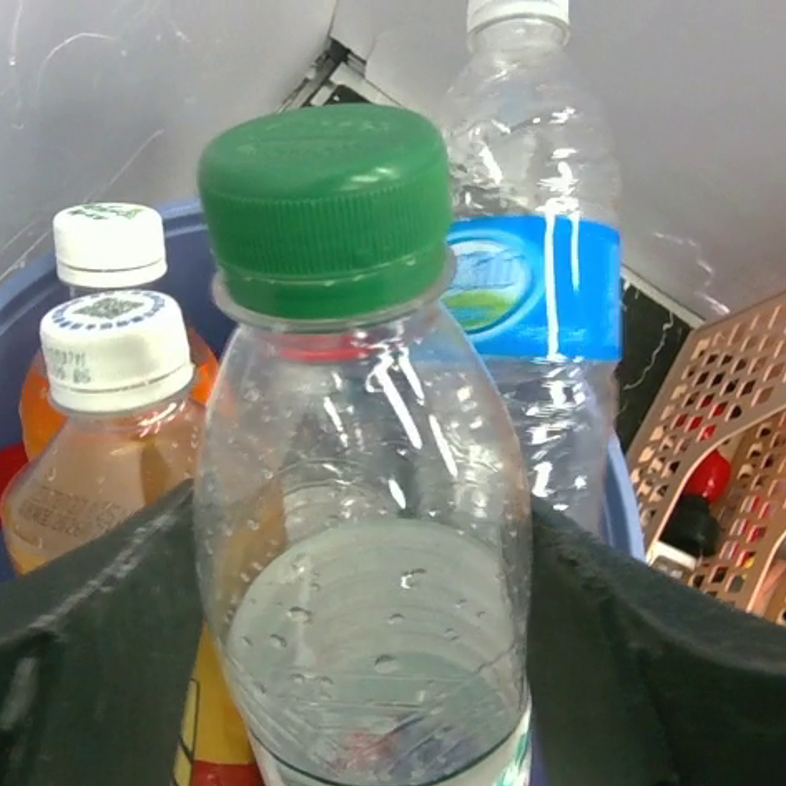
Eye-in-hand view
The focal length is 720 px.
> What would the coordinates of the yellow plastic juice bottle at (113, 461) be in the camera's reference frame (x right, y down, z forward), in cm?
[-5.9, 1.3, 16.7]
